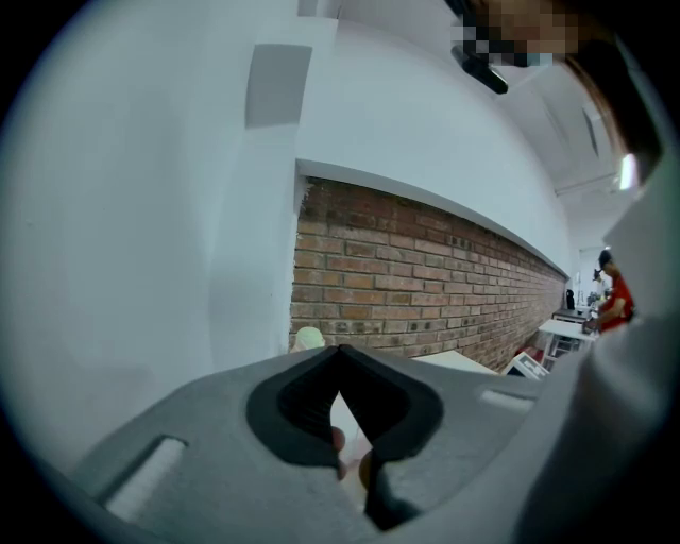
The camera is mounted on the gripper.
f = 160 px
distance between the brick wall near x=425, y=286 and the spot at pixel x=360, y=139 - 0.613m
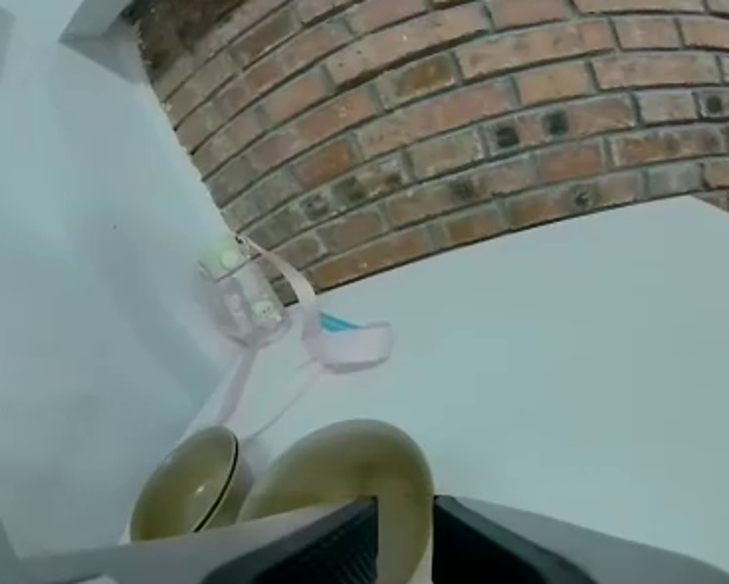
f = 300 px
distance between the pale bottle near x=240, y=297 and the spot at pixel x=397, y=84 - 0.388m
